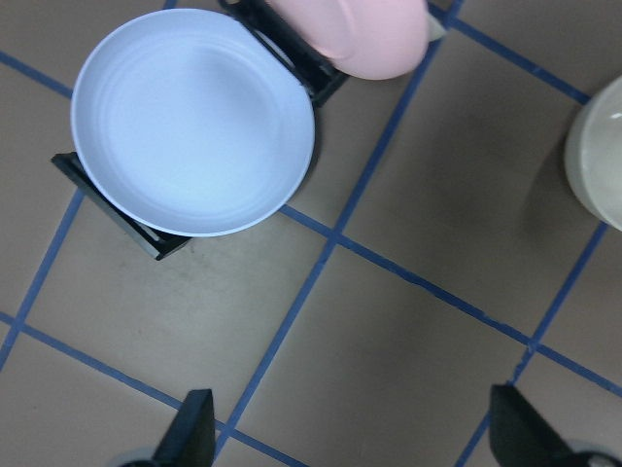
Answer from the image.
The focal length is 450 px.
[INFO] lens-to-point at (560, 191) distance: 47 centimeters.
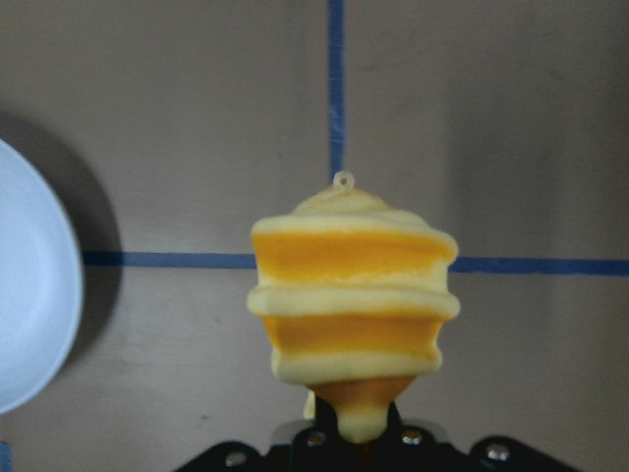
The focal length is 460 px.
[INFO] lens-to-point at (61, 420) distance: 32 centimeters.
